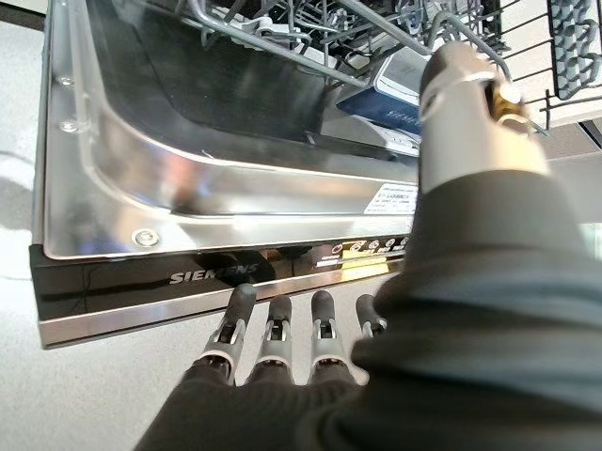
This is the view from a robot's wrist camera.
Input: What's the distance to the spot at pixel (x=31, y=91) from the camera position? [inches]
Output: Close to 18.0 in.
